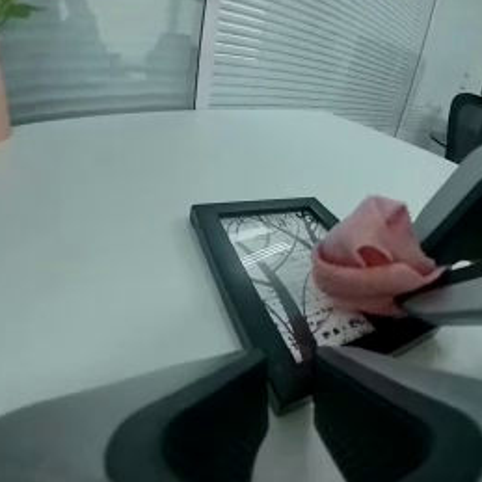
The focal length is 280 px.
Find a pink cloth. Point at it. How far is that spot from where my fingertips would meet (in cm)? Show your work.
Where the fingertips would meet: pixel (296, 329), depth ≈ 11.0 cm
Pink cloth: pixel (371, 259), depth ≈ 11.3 cm
Forward = object depth - fingertip depth = 11.3 - 11.0 = 0.3 cm
Right of the fingertips ≈ 3.1 cm
Down from the fingertips ≈ -2.9 cm
Total distance = sqrt(forward^2 + right^2 + down^2) = sqrt(0.3^2 + 3.1^2 + (-2.9)^2) = 4.3 cm
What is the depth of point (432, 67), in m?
1.285
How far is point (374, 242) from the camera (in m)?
0.112
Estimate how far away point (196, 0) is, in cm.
44.3
